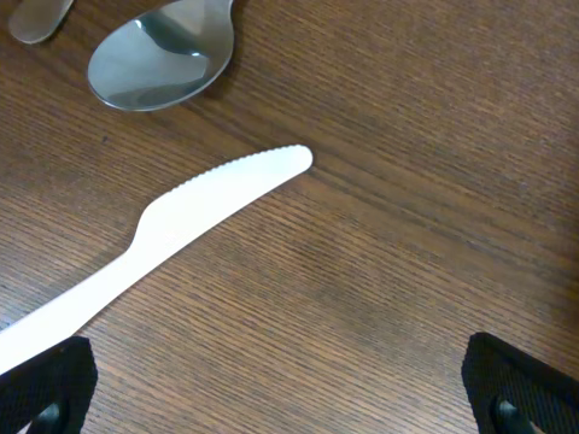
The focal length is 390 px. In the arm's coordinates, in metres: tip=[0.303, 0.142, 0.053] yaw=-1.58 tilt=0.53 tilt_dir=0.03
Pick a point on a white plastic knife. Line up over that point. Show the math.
White plastic knife: at (202, 203)
Spot straight below the gripper: (284, 312)
Error right in the picture ≈ -0.033 m
Error up in the picture ≈ 0.044 m
Picture right, in the arm's axes = (cos(yaw), sin(yaw)) = (cos(-1.58), sin(-1.58)) = (-0.009, -1.000)
Picture up, in the arm's axes = (-sin(yaw), cos(yaw)) = (1.000, -0.009)
Move = error right * picture right + error up * picture up = -0.033 * (-0.009, -1.000) + 0.044 * (1.000, -0.009) = (0.044, 0.033) m
Target = tip + move = (0.303, 0.142) + (0.044, 0.033) = (0.347, 0.175) m
Length of the move = sqrt(0.044^2 + 0.033^2) = 0.055 m
Lined up already (within 0.02 m)? 0.055 >= 0.02, so no
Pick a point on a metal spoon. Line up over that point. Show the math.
Metal spoon: at (162, 58)
Spot straight below the gripper: (284, 312)
Error right in the picture ≈ -0.051 m
Error up in the picture ≈ 0.104 m
Picture right, in the arm's axes = (cos(yaw), sin(yaw)) = (cos(-1.58), sin(-1.58)) = (-0.009, -1.000)
Picture up, in the arm's axes = (-sin(yaw), cos(yaw)) = (1.000, -0.009)
Move = error right * picture right + error up * picture up = -0.051 * (-0.009, -1.000) + 0.104 * (1.000, -0.009) = (0.104, 0.050) m
Target = tip + move = (0.303, 0.142) + (0.104, 0.050) = (0.407, 0.192) m
Length of the move = sqrt(0.104^2 + 0.050^2) = 0.115 m
Lined up already (within 0.02 m)? 0.115 >= 0.02, so no
